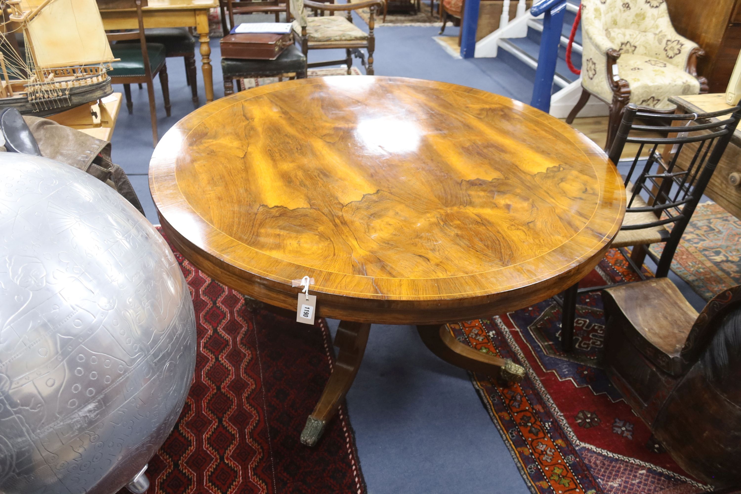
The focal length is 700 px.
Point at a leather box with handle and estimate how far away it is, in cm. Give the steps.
Position in the image: (255, 45)
Edges: (221, 47), (293, 42)
Size in the image = sqrt((293 - 221)^2 + (47 - 42)^2) = 72 px
Real size: about 36.0 cm
Depth = focal length * real size / size in the image = 700 * 36.0 / 72 = 350.0 cm
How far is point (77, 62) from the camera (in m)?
2.601
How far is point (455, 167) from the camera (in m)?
2.111
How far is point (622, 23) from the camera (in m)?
3.990
